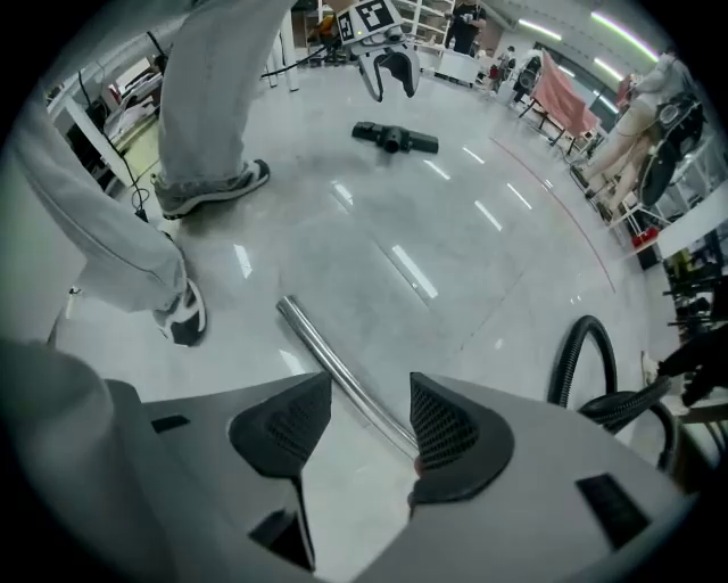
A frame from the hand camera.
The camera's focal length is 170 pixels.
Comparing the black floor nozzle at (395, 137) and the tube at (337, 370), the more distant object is the black floor nozzle.
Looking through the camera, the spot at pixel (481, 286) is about 11.0 inches away.
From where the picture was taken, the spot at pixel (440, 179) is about 14.4 inches away.
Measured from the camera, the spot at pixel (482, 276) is 11.3 inches away.
